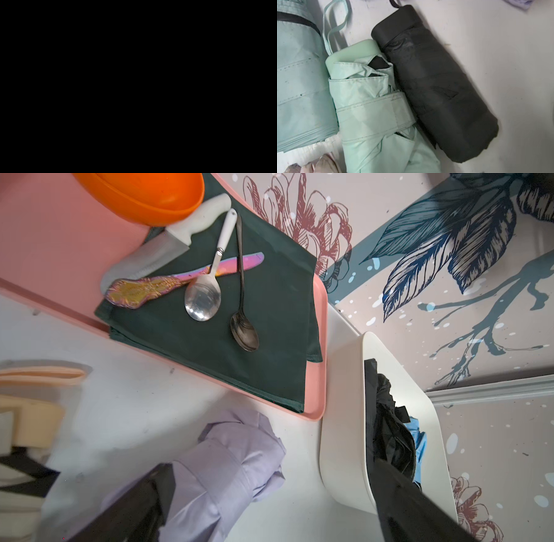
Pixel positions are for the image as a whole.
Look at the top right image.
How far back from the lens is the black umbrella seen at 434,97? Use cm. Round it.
Approximately 18 cm.
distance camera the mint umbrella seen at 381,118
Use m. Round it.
Approximately 0.15 m.
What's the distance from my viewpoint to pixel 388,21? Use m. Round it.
Approximately 0.18 m.
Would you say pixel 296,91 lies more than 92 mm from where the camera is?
Yes.
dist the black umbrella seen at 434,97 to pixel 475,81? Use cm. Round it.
Approximately 7 cm.
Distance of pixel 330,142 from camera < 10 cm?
No.
